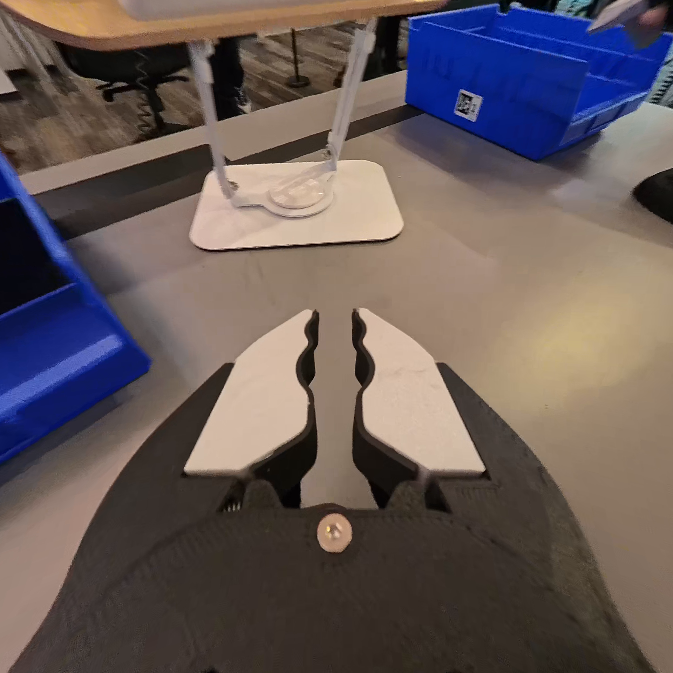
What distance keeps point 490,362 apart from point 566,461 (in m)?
0.075

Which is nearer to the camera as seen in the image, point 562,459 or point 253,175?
point 562,459

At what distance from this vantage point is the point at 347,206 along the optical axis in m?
0.325

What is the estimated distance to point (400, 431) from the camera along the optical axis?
7.1cm

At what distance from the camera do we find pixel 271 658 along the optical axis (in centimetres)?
3.7

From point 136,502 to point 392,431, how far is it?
0.057 meters

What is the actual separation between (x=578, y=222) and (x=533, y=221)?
0.048 m

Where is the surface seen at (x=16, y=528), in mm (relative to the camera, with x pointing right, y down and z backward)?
(-179, 107, -158)

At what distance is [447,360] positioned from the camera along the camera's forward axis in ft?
0.715

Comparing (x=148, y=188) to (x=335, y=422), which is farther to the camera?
(x=148, y=188)

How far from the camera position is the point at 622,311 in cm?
24.4

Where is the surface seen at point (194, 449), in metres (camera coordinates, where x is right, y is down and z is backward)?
(-0.033, 0.027, -0.066)

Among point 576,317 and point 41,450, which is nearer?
point 41,450

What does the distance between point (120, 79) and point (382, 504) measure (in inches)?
75.64

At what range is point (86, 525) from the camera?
0.158 meters

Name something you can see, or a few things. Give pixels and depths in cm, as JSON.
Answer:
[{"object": "wooden shelf", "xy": [109, 25], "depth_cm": 14.9}]

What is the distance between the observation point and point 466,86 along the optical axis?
16.03 inches

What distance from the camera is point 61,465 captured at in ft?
0.576
